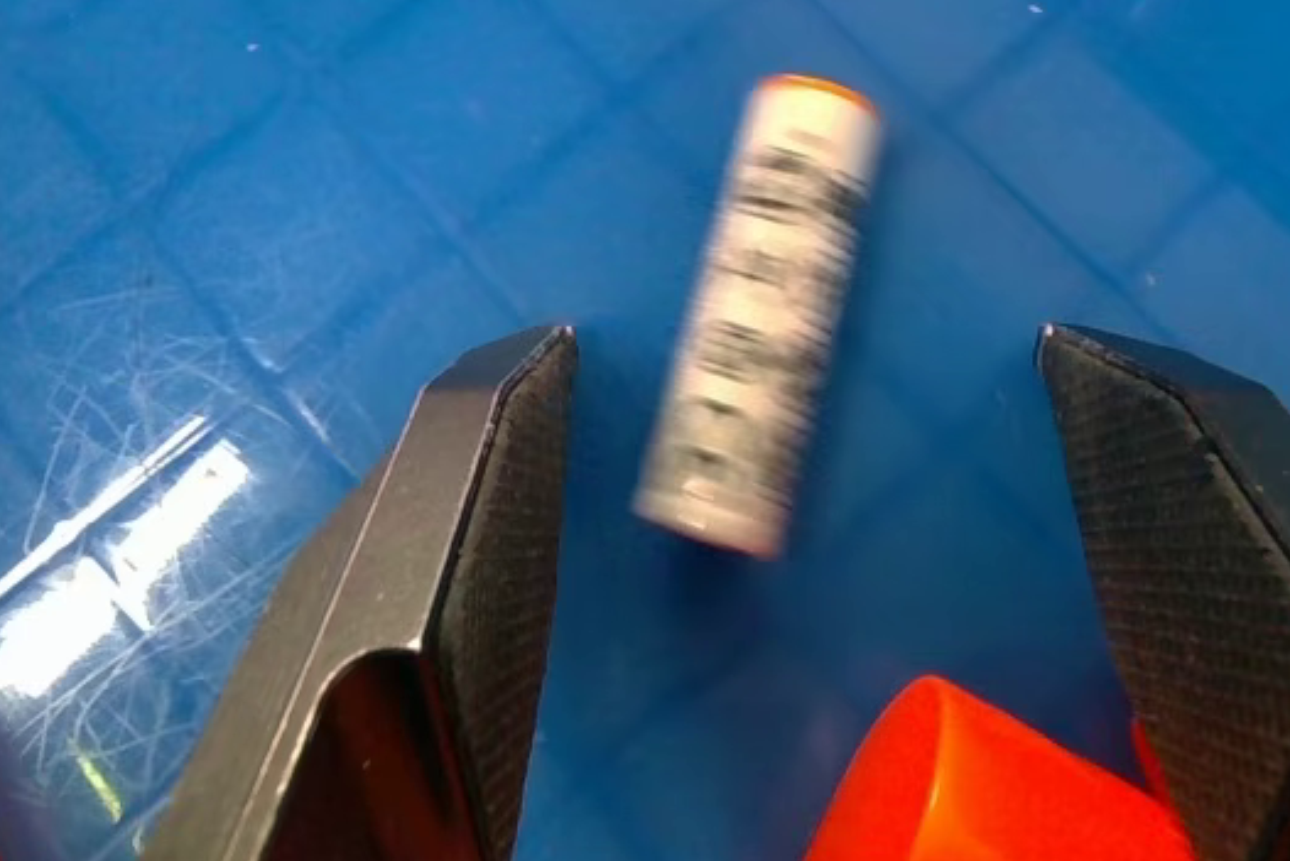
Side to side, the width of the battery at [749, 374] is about 1.5 centimeters.
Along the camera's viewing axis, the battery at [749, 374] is 9.9 centimeters out.
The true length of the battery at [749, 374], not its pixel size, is 5.1 centimeters.
